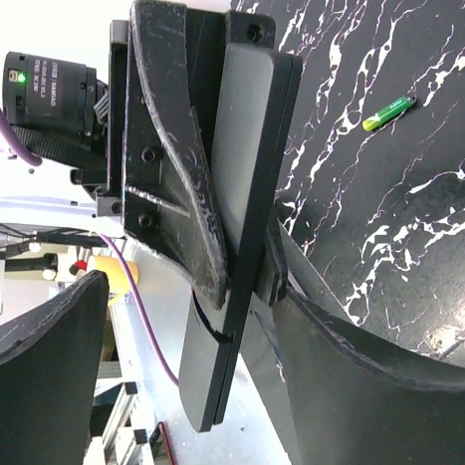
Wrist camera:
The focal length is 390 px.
**Question:** How much more forward travel do the fingers need to be level with the green battery at (405, 102)?
**Answer:** 0.204 meters

**Question:** Side of the green battery at (405, 102) with respect to the end effector: left or right?
**Answer:** Right

